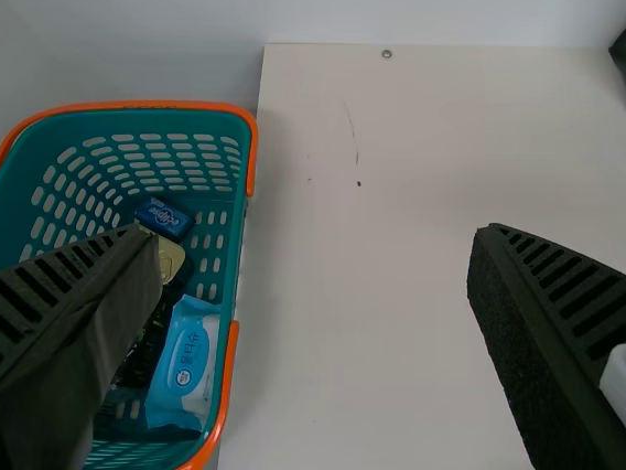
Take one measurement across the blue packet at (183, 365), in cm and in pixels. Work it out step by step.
Real size: about 14.2 cm
Edges: (174, 423), (195, 298)
Size in the image = sqrt((195 - 174)^2 + (423 - 298)^2) = 127 px
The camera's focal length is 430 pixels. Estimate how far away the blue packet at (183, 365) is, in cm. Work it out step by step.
Depth = focal length * real size / size in the image = 430 * 14.2 / 127 = 48.1 cm
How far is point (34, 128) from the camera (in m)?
0.467
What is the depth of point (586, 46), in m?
0.609
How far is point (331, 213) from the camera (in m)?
0.485
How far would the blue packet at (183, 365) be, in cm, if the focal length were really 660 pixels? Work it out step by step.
Depth = focal length * real size / size in the image = 660 * 14.2 / 127 = 73.8 cm
